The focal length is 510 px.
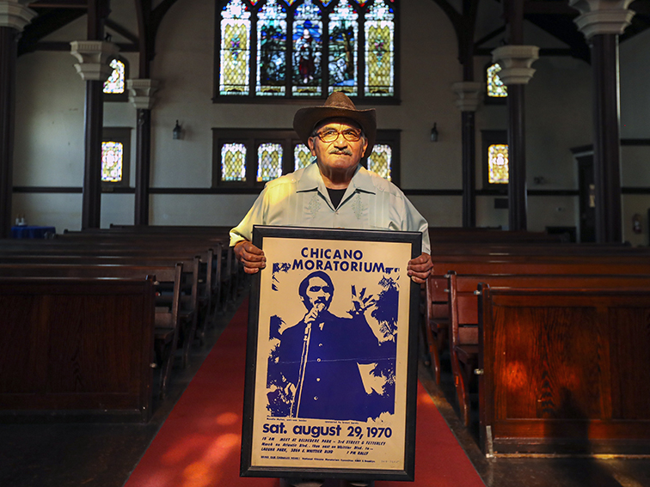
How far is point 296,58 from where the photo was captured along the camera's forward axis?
11927 millimetres

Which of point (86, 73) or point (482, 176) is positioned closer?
point (86, 73)

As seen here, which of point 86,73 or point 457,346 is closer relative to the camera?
point 457,346

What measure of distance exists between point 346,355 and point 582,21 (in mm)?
6617

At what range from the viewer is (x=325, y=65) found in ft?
39.0

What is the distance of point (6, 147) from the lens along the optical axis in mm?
6402

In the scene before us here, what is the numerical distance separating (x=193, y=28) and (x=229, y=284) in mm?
8357

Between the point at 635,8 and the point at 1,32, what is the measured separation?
1055cm

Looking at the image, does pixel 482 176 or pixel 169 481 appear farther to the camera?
pixel 482 176

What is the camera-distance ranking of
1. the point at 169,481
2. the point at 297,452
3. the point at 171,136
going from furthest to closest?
the point at 171,136 → the point at 169,481 → the point at 297,452

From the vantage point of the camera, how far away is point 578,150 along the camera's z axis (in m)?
11.5

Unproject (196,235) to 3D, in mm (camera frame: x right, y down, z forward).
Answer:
(-1769, -106, 7094)

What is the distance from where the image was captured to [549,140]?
12.0 meters

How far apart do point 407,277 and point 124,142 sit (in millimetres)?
11785

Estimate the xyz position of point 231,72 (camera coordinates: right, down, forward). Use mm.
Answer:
(-2166, -3973, 11960)

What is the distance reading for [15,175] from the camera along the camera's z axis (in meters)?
11.9

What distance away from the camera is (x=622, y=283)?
2.89 metres

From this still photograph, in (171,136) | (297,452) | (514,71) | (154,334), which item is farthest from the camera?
(171,136)

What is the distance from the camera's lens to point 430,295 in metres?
3.40

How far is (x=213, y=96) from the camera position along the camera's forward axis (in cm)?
1189

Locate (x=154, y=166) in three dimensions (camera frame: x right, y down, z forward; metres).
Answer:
(-3.92, -1.78, 11.84)

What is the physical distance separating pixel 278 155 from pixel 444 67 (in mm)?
4422

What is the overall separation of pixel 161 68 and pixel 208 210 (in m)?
3.48
